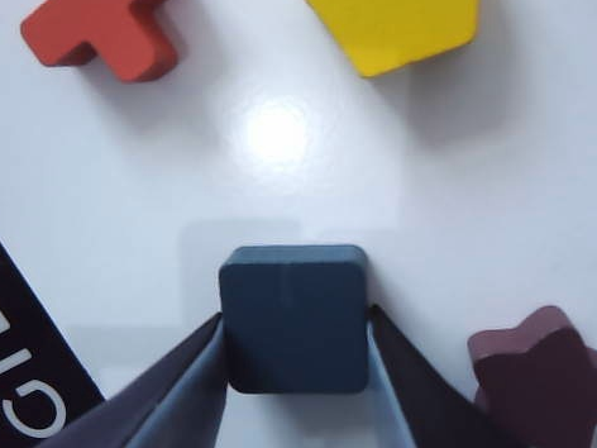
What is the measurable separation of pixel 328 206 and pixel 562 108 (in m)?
0.057

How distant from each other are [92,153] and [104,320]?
45mm

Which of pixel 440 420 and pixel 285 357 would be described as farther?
pixel 285 357

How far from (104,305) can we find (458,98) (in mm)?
104

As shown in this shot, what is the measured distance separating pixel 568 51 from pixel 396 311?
0.071 m

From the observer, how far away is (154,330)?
155 mm

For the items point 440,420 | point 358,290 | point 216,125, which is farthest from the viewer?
point 216,125

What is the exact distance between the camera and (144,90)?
137 mm

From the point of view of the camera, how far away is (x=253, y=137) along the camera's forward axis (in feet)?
0.447

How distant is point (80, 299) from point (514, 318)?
112 mm

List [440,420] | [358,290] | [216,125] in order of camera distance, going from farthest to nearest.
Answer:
[216,125] > [358,290] > [440,420]

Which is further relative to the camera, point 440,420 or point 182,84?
point 182,84

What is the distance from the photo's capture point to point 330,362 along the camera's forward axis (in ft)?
0.375

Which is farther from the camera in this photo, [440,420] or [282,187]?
[282,187]

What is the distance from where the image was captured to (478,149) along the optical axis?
12.8 centimetres

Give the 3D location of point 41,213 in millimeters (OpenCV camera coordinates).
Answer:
(-65, -3, 151)

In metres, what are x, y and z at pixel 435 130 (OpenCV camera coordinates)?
(0.031, -0.021, 0.129)

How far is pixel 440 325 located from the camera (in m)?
0.141

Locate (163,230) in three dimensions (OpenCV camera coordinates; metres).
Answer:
(-0.034, 0.002, 0.147)

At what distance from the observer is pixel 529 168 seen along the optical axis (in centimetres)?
12.7

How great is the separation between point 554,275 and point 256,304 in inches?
2.80

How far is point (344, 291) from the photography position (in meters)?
0.112

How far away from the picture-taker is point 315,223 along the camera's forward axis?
14.0cm
